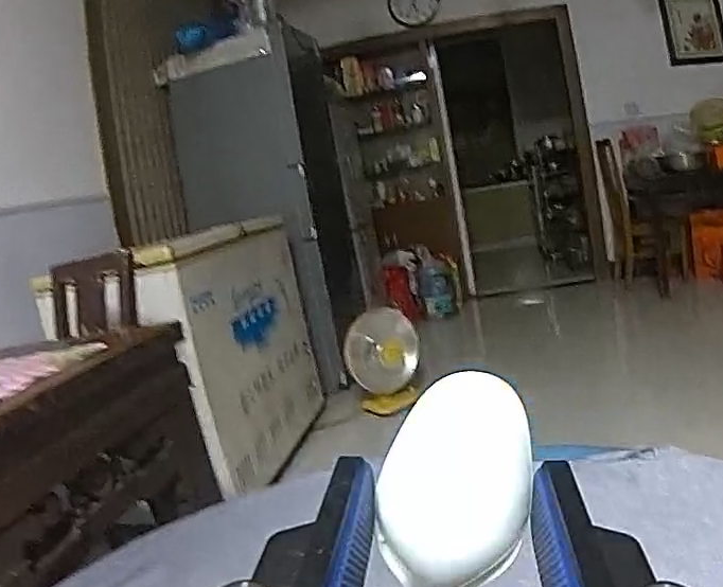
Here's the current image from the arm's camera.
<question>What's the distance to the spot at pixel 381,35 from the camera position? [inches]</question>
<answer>179.7</answer>
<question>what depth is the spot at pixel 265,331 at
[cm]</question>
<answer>245.0</answer>
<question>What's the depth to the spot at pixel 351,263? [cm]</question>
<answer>362.7</answer>
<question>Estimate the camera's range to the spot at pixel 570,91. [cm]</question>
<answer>437.1</answer>
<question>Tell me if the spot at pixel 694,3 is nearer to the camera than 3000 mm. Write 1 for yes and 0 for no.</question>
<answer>0</answer>
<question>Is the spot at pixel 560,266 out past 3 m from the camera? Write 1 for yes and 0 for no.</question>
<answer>1</answer>
